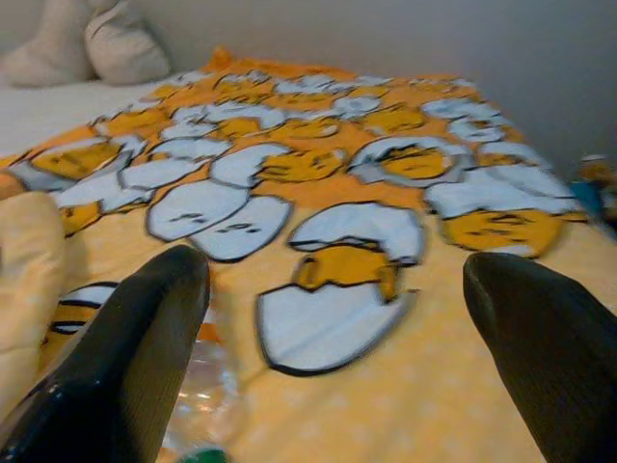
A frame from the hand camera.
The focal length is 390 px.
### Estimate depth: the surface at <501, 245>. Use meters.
It's about 0.396 m away.

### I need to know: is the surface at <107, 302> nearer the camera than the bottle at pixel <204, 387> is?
yes

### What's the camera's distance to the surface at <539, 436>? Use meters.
Close to 0.076 m.

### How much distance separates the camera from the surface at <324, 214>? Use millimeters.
The camera is 453 mm from the surface at <324, 214>.

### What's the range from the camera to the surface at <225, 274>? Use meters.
Somewhere near 0.369 m.

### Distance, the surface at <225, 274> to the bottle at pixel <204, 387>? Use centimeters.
Looks like 12.6 cm.

